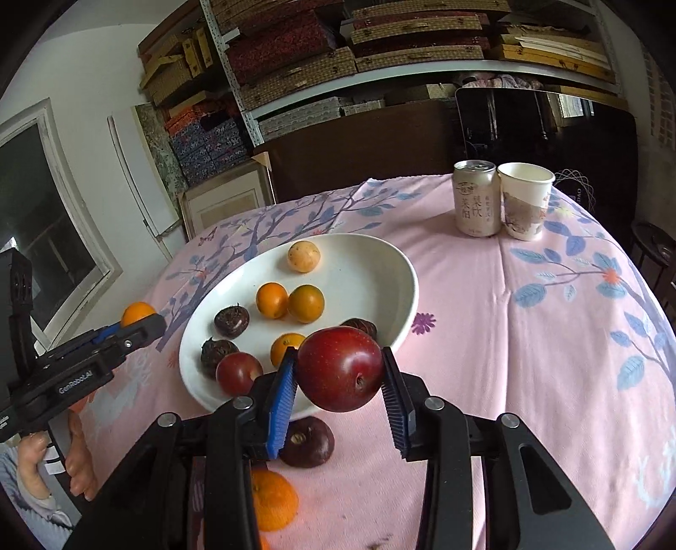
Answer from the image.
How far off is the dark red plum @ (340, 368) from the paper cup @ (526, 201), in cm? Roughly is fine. Around 28 cm
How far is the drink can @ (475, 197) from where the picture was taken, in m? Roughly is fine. Around 0.26 m
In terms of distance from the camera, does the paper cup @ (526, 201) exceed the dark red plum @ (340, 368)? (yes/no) Yes
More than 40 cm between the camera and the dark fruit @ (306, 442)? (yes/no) No
